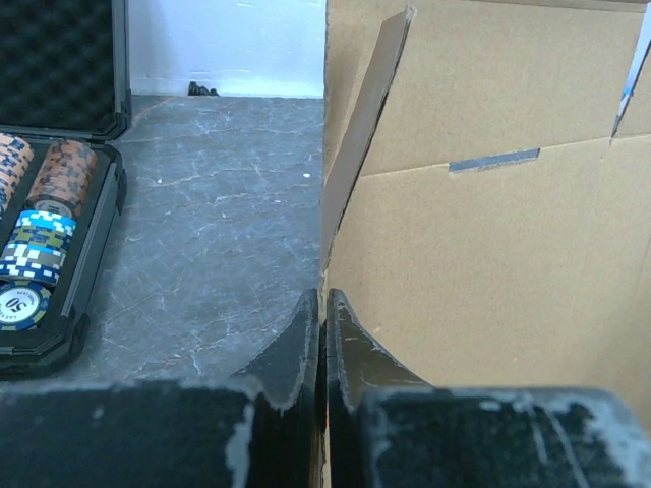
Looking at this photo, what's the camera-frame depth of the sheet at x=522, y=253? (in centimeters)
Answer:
20.9
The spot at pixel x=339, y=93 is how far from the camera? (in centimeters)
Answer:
14.7
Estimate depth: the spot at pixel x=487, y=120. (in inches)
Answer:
6.9
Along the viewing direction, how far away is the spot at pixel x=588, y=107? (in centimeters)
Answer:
18.6
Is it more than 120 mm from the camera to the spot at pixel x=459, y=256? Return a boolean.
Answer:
True
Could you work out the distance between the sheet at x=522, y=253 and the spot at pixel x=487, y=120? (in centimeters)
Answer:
7.0
